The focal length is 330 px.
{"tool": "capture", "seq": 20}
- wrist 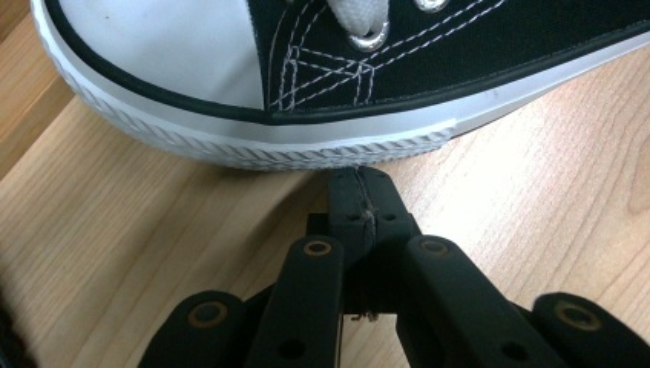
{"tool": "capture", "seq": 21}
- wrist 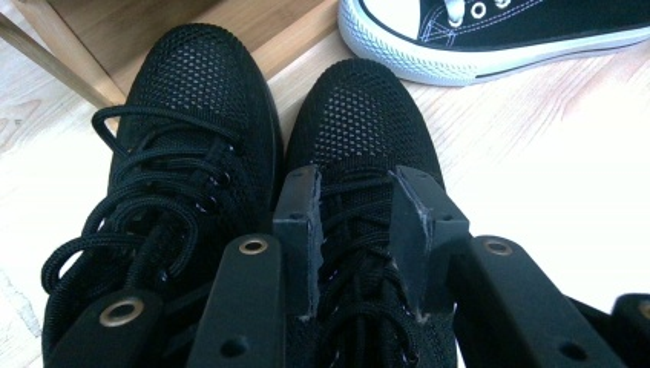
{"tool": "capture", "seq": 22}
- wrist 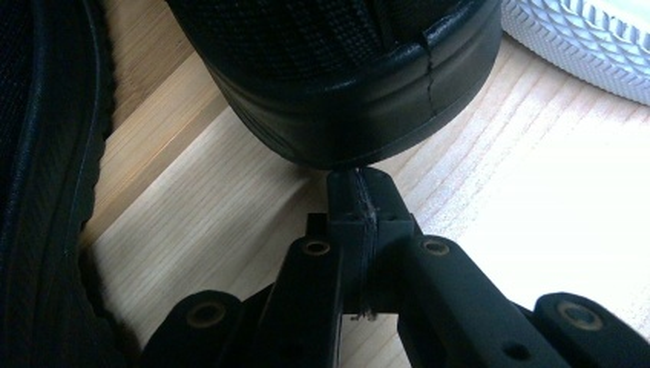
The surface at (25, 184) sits 3.7 in from the camera.
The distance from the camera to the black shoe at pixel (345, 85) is 2.9 in.
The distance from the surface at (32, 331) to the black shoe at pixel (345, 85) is 4.4 in.
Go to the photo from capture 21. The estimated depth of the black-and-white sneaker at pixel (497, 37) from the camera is 8.6 in.
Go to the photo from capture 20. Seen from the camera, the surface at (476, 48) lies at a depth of 2.9 in.
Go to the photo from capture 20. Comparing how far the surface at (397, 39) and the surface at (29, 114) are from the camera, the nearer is the surface at (397, 39).
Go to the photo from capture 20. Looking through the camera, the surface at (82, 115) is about 4.3 in away.
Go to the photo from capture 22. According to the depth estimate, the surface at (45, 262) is 4.0 in from the camera.
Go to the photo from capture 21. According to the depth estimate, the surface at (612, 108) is 9.6 in from the camera.
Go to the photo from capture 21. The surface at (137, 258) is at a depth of 4.3 in.
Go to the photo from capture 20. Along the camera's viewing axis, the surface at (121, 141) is 4.3 in out.
